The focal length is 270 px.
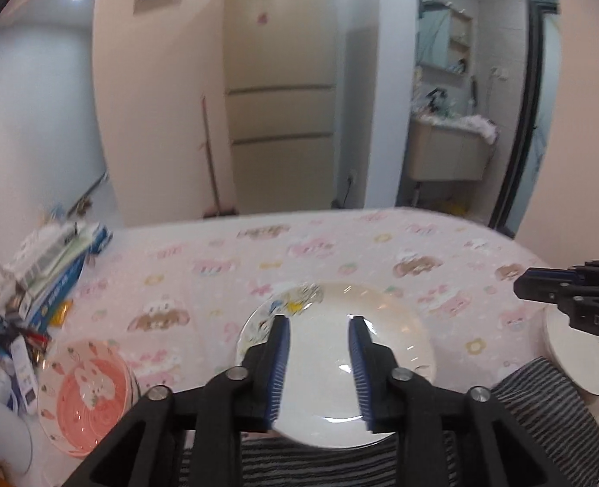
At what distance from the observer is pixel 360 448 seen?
18.1 cm

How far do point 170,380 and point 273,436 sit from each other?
14.0 cm

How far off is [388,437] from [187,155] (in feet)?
5.851

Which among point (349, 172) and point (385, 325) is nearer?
point (385, 325)

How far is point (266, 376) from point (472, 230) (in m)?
0.601

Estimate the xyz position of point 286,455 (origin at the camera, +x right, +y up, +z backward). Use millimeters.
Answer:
(-15, -184, -178)

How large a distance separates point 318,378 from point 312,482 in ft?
0.389

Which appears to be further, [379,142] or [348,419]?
[379,142]

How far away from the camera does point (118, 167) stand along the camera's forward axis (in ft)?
4.873

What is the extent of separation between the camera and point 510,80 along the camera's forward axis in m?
1.266

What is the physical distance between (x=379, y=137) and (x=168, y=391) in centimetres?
155.4

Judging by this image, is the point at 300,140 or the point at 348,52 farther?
the point at 348,52

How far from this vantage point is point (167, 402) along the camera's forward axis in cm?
6.3

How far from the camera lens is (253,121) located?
1.136 m

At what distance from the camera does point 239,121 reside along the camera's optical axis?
44.16 inches

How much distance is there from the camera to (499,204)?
174.9cm

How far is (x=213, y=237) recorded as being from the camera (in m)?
0.500

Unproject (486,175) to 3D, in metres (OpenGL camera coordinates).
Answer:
(1.582, 0.601, -1.813)

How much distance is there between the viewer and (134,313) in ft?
1.105

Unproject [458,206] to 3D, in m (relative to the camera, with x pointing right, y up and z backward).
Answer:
(1.504, 0.367, -2.197)

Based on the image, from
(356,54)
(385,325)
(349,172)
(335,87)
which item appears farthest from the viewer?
(349,172)

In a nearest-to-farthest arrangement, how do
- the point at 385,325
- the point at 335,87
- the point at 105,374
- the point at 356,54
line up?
the point at 105,374
the point at 385,325
the point at 335,87
the point at 356,54

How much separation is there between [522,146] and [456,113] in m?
0.635
